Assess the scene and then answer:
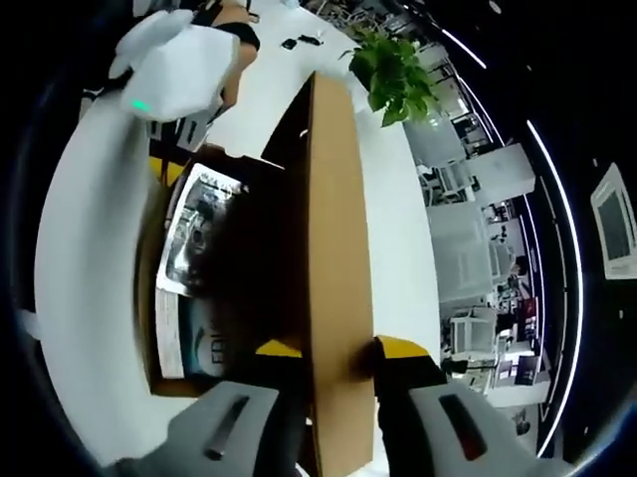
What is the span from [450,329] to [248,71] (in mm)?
2771

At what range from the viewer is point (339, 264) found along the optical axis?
107mm

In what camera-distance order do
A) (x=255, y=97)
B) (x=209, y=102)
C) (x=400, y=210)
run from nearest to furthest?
(x=209, y=102) → (x=255, y=97) → (x=400, y=210)

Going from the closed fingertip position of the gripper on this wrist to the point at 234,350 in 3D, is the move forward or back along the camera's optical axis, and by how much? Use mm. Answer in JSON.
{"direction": "forward", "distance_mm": 80}

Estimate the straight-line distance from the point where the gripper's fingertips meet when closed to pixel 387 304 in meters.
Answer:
0.439

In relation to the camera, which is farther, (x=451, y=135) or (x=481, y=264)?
(x=451, y=135)

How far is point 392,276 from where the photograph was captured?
1.887 feet

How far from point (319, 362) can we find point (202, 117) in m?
0.207

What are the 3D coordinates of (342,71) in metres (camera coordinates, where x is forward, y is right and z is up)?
(0.713, 0.046, 0.774)

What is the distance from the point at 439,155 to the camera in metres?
1.431

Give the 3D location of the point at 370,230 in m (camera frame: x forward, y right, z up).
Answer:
(0.548, 0.100, 0.033)

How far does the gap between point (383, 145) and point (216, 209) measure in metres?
0.706

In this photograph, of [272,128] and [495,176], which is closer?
[272,128]

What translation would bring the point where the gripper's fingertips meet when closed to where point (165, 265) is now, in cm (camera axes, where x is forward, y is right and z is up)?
(4.5, -19.0, 3.0)

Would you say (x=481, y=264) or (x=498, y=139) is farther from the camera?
(x=498, y=139)

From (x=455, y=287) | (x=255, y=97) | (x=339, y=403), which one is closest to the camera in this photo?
(x=339, y=403)

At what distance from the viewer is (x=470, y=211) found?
0.836 m

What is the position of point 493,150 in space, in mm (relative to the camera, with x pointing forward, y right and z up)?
(3631, 3894, 2237)

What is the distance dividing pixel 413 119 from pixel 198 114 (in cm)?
57.8

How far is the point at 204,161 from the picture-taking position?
225mm

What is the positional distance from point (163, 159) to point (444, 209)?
104.4cm

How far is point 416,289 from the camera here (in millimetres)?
666

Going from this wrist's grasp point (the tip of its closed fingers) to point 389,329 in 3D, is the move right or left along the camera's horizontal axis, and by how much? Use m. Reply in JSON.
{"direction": "right", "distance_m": 0.142}

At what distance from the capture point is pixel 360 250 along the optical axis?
0.380 feet

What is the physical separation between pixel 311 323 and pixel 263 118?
444 millimetres

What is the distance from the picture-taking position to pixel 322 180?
0.116m

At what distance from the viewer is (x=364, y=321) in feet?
0.340
